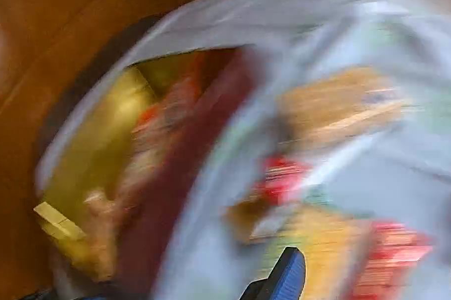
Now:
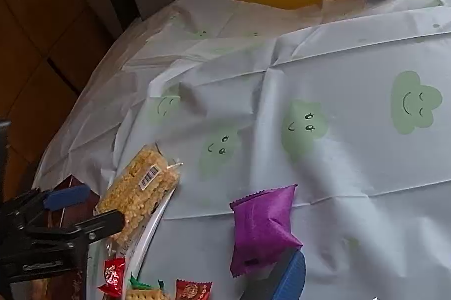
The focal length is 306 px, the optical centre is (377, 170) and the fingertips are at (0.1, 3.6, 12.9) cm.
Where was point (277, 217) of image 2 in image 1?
out of view
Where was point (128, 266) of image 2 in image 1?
[310, 177]
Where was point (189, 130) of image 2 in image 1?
[415, 76]
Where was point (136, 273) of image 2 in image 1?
[320, 188]
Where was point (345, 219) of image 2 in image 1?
out of view
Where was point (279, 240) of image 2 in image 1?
out of view
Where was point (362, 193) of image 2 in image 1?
out of view
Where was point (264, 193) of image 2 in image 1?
out of view
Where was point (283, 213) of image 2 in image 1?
out of view
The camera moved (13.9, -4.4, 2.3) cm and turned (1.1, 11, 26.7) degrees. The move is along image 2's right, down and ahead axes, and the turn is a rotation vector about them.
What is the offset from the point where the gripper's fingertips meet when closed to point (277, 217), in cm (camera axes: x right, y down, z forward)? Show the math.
Match in image 1: out of view, so can't triangulate
Depth by eye ≈ 19.6 cm
Right of the camera ≈ -6.7 cm
Down from the camera ≈ 3.2 cm
From the fingertips = (right, down, depth) - fingertips = (-6.7, 3.2, 19.6) - (0.1, 3.6, 12.9) = (-6.8, -0.4, 6.7) cm
Would closing now pinch that exact spot? no
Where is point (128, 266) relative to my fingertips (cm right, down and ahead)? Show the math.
Match in image 1: (310, 177)
Lens distortion: too large to triangulate
Depth by eye ≈ 20.0 cm
Right of the camera ≈ -22.8 cm
Down from the camera ≈ 8.8 cm
From the fingertips = (right, down, depth) - fingertips = (-22.8, 8.8, 20.0) - (0.1, 3.6, 12.9) = (-22.9, 5.2, 7.1) cm
Would closing now pinch that exact spot? no
